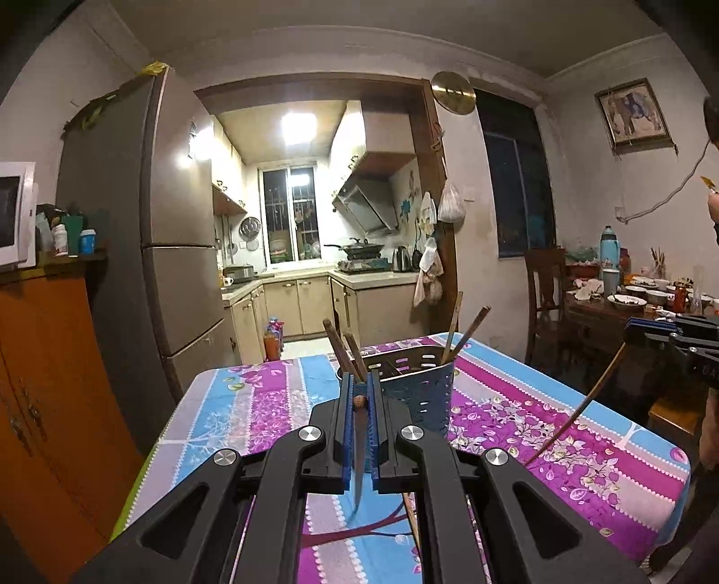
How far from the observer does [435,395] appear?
312mm

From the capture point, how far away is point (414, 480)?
6.6 cm

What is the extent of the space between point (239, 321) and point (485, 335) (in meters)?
1.662

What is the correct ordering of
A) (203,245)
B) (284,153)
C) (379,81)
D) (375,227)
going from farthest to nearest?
1. (284,153)
2. (375,227)
3. (379,81)
4. (203,245)

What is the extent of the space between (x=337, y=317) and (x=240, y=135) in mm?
2155

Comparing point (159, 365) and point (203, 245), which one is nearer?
point (159, 365)

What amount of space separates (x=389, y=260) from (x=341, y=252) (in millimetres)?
905

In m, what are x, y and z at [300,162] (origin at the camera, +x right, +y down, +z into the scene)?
(-0.768, -1.898, 3.257)

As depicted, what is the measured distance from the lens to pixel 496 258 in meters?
1.629

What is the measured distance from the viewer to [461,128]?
1.427 m

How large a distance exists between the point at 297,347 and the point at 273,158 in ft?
7.810

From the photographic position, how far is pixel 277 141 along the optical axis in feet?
8.449

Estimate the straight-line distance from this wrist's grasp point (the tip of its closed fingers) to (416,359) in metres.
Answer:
0.255

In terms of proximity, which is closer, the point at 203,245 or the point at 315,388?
the point at 315,388

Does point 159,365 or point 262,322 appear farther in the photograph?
point 262,322

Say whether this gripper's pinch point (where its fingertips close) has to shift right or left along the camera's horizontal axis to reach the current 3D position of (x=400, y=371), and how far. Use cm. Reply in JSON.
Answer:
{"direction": "right", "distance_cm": 5.8}

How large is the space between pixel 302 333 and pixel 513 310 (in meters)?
2.307

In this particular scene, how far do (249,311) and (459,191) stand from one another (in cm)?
176.9

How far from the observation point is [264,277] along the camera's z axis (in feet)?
10.200

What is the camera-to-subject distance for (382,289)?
5.836 ft

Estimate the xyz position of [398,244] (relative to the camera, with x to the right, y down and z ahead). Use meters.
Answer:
(0.344, -0.539, 2.341)

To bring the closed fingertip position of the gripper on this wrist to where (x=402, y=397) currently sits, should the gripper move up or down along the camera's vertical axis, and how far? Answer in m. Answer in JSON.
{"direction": "down", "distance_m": 0.067}

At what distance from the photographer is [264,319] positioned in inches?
108.35

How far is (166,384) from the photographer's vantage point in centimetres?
72.2

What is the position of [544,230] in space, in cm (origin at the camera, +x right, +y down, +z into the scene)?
(153.7, -62.6, 184.9)

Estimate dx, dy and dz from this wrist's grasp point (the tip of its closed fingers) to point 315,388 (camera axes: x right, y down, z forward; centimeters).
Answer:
(-8.9, 13.5, 42.4)

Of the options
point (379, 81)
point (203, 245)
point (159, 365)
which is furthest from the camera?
point (379, 81)
